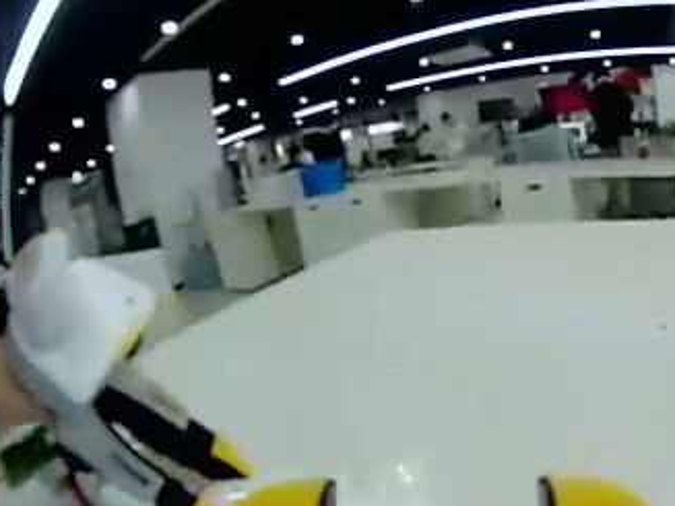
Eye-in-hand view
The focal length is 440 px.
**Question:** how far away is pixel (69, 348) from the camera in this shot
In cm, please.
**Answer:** Pixel (69, 348) sits about 17.6 centimetres away.

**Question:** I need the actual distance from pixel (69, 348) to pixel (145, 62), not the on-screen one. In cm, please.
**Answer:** About 497.1 centimetres, straight-line.

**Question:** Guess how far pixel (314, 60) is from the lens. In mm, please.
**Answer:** The camera is 5082 millimetres from pixel (314, 60).

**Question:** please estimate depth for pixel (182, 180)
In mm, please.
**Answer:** It's roughly 4236 millimetres from the lens.

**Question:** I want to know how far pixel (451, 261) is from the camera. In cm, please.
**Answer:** It's about 75.6 centimetres away.

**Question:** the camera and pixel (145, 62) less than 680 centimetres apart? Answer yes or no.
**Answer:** yes

